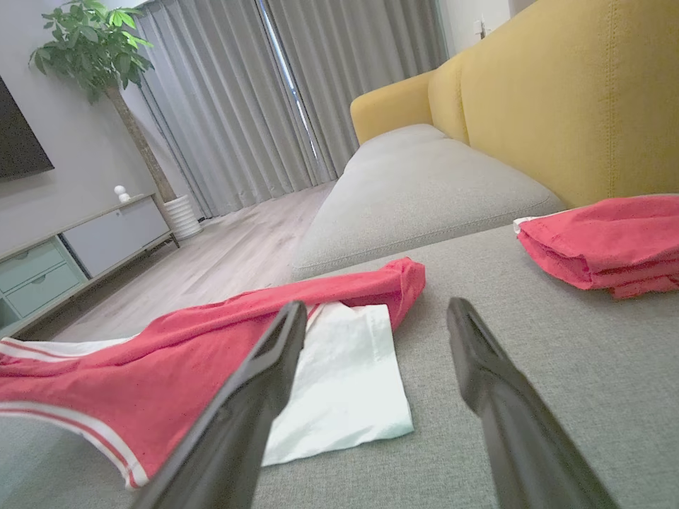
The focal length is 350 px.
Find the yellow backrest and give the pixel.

626,92

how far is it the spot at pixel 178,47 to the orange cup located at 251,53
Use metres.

No orange cup in view.

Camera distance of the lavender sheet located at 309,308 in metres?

Lavender sheet not visible.

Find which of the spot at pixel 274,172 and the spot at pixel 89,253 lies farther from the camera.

spot at pixel 274,172

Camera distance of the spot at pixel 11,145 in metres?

2.326

